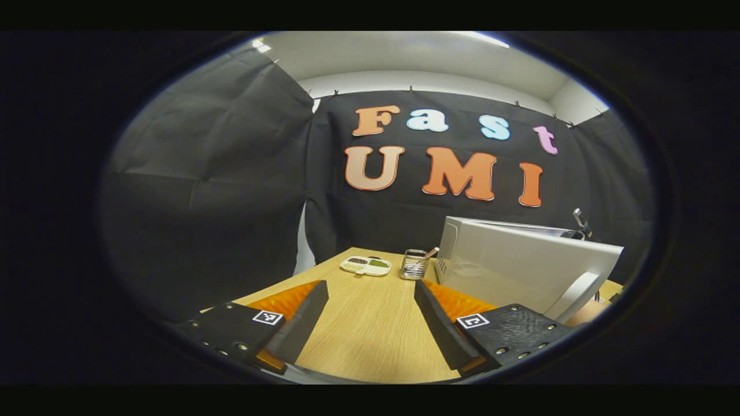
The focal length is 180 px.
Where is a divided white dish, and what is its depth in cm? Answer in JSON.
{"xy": [365, 265], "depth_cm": 62.4}
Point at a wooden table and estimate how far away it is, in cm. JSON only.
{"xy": [363, 330], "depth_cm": 27.0}
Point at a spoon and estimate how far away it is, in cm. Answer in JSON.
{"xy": [432, 253], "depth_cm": 48.2}
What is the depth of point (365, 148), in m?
0.959
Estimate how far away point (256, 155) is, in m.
0.722
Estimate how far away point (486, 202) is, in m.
0.763
